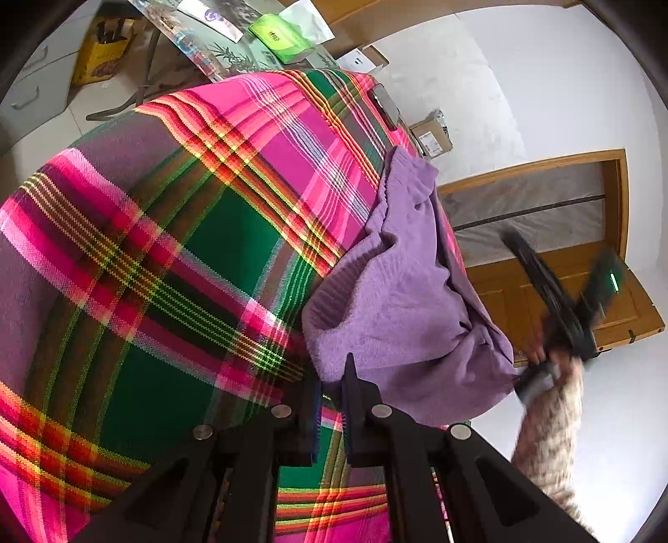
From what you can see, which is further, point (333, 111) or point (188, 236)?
point (333, 111)

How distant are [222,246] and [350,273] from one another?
8.9 cm

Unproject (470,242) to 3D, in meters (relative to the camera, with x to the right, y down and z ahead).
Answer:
(1.123, -0.406, 1.826)

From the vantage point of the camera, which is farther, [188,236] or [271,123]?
[271,123]

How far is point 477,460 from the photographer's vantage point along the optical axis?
51mm

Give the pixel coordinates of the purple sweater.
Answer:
(401,301)

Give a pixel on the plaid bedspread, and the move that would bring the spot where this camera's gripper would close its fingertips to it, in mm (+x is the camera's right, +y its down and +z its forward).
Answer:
[175, 259], offset (-58, -47, -47)

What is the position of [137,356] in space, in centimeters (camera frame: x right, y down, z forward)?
(-6.5, 2.1, 6.6)

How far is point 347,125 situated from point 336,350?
0.22 metres

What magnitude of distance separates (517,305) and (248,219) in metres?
1.76

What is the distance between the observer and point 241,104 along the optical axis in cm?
11.4

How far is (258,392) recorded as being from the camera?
103mm

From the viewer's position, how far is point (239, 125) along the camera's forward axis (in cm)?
11.3

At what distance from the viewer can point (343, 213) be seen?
182mm

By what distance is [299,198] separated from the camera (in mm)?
145

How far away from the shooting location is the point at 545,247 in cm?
152.4

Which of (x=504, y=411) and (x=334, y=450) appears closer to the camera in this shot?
(x=334, y=450)

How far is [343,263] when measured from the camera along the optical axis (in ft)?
0.55

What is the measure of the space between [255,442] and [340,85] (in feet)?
1.07
